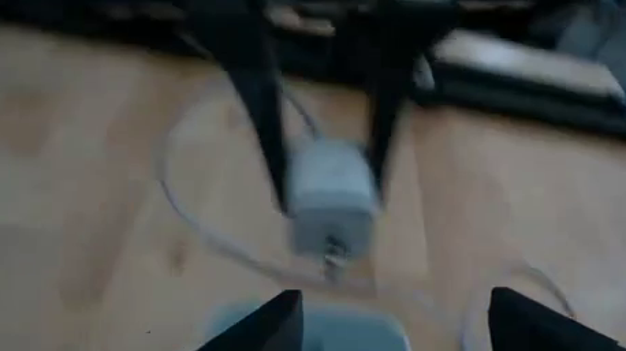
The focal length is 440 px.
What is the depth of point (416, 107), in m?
0.467
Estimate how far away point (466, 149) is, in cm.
43.9
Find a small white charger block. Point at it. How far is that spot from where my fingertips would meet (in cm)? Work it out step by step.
Where the fingertips would meet: at (394, 306), depth: about 10.9 cm
Small white charger block: at (334, 206), depth: about 15.6 cm
Forward = object depth - fingertip depth = 15.6 - 10.9 = 4.7 cm
Right of the fingertips: about -1.7 cm
Down from the fingertips: about -2.7 cm
Distance = sqrt(forward^2 + right^2 + down^2) = sqrt(4.7^2 + (-1.7)^2 + (-2.7)^2) = 5.7 cm
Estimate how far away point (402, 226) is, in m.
0.357
